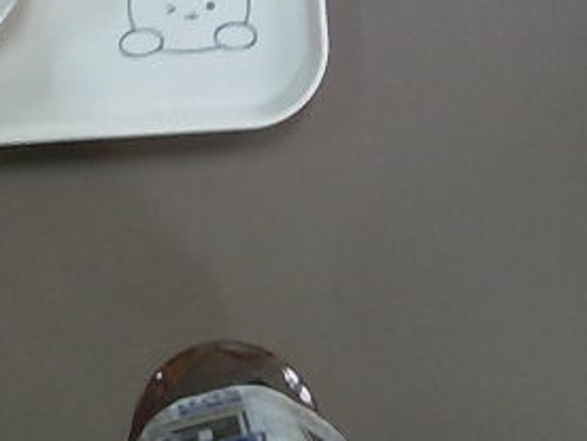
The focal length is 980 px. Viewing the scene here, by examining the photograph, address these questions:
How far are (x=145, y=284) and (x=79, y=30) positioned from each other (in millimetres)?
114

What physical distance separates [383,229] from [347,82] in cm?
6.5

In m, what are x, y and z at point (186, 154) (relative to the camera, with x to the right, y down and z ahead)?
(-0.046, -0.028, 0.421)

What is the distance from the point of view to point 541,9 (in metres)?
0.436

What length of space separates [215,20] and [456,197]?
12.8 centimetres

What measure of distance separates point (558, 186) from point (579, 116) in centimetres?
3.2

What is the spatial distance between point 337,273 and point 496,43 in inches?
4.79

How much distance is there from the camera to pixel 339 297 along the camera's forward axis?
425mm

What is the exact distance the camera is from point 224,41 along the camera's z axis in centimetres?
42.3

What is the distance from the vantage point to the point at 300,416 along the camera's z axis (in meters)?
0.251

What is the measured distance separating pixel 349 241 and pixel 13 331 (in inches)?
5.80

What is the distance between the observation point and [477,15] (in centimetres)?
43.4

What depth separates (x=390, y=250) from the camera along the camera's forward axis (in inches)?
16.81

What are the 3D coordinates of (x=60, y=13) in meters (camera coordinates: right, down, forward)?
(-0.102, -0.090, 0.418)

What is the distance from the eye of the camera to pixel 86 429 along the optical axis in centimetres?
41.4

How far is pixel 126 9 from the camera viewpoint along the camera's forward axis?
1.380ft

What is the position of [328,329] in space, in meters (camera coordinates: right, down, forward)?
(0.014, 0.045, 0.424)

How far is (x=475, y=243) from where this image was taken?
1.411 ft
